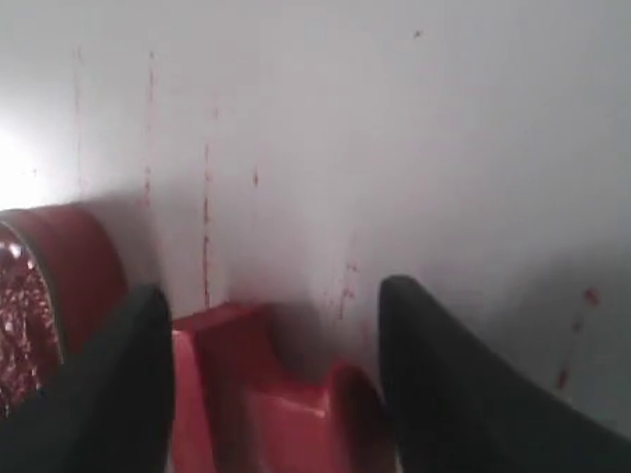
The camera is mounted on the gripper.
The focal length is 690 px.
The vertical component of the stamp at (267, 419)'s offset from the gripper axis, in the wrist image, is 1.8 centimeters down.
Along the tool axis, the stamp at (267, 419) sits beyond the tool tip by 0.6 centimeters.
